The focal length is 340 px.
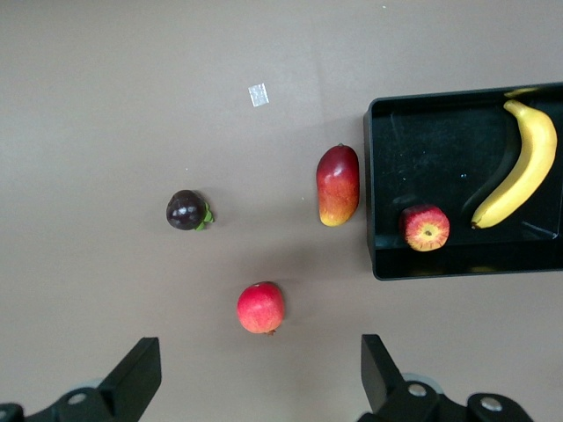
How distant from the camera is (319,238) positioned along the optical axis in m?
0.56

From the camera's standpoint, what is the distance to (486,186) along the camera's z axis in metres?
0.53

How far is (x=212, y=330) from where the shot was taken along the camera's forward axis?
24.27 inches

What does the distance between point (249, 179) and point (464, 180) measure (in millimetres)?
338

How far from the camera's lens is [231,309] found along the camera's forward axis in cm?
60.4

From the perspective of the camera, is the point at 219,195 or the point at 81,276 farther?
the point at 81,276

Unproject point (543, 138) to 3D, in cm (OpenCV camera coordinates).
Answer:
(36.2, -10.7, 47.3)

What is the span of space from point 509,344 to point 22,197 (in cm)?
87.8

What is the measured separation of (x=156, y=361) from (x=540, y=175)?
0.55m

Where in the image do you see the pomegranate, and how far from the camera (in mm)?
[261,308], 529 mm

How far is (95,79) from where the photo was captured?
526mm

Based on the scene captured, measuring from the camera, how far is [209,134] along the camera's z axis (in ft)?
1.75

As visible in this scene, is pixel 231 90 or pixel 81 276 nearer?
pixel 231 90

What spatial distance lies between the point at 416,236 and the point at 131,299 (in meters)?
0.50

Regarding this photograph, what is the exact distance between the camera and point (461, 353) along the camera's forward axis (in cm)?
59.6

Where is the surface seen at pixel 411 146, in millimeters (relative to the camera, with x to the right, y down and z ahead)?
(194, -105, 520)

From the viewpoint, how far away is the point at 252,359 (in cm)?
62.5
